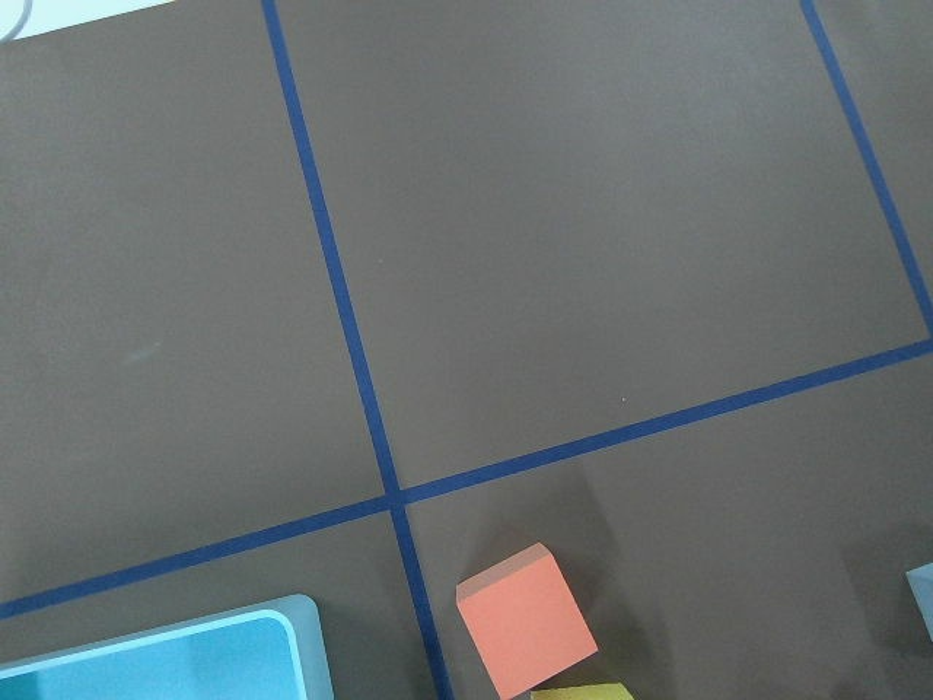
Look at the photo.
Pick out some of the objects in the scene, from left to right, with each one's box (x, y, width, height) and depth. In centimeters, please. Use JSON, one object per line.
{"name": "light blue plastic tray", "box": [0, 595, 334, 105], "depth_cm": 43.9}
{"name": "red block", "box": [456, 544, 142, 156], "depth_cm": 38.7}
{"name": "light blue block", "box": [907, 563, 26, 77], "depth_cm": 44.5}

